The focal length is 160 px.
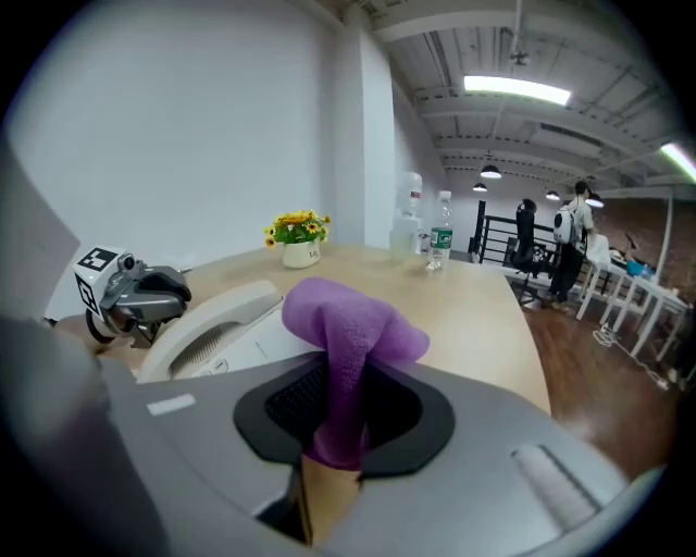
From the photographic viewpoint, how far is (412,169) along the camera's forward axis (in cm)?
242.8

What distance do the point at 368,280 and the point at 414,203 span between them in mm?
1512

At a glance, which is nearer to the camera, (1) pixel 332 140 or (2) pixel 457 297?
(2) pixel 457 297

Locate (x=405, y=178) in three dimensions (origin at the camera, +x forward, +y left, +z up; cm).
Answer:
(150.5, -57.7, 100.6)

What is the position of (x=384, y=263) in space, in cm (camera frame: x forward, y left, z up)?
(51.6, -11.2, 3.9)

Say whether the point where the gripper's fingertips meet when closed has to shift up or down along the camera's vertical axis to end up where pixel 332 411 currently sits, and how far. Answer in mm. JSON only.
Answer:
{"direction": "down", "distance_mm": 36}

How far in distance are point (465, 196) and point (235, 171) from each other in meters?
6.176

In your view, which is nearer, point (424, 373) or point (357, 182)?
point (424, 373)

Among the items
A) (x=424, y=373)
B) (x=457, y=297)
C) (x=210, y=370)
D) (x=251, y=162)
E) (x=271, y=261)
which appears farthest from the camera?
(x=251, y=162)

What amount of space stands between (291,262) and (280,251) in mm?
249

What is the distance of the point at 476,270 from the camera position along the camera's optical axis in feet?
1.489

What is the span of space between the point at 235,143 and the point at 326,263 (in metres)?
0.737

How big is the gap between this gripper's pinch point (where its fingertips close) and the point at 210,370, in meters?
0.127

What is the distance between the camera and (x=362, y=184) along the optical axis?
1.003 metres

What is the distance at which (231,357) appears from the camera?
0.410 ft

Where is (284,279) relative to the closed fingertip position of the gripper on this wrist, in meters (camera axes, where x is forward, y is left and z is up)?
(0.323, 0.170, 0.045)

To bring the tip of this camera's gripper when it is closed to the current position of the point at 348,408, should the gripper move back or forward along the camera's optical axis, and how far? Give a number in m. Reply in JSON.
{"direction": "back", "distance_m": 0.019}

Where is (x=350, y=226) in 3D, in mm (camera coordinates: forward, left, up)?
(1159, -10, 357)

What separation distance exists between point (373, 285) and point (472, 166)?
6.241 m

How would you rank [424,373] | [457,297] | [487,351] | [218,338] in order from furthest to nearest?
[457,297] > [487,351] > [218,338] > [424,373]

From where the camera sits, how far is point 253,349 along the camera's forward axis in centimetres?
13.2

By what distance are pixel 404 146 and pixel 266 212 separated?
2.429 m

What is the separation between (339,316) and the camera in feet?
0.314

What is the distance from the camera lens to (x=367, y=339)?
0.301ft

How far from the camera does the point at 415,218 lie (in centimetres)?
159.6

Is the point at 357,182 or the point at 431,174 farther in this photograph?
the point at 431,174

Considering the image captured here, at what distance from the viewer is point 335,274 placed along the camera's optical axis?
1.465ft
